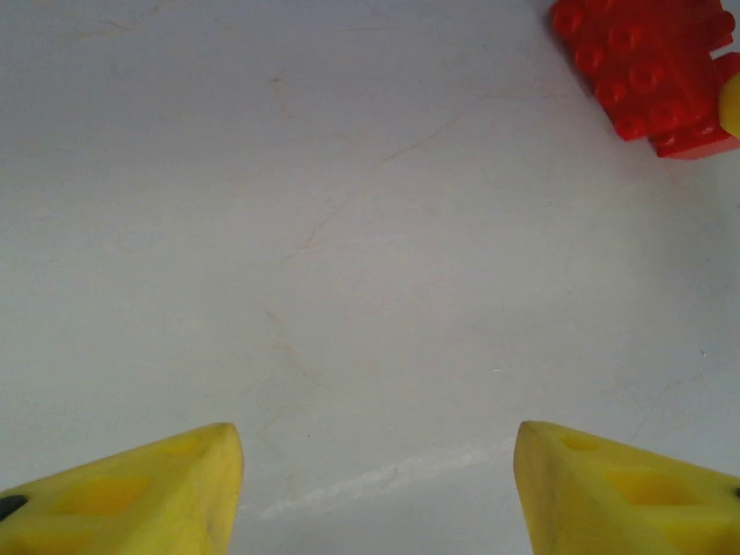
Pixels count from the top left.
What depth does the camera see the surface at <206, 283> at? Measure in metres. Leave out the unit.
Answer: 0.146
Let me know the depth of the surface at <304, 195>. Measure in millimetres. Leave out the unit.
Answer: 155
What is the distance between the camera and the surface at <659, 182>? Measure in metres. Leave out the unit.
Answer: 0.194
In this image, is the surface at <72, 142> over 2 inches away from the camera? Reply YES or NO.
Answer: YES
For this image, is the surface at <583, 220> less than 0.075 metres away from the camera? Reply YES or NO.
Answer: NO
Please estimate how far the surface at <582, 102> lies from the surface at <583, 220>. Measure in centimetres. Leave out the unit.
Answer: 4.9
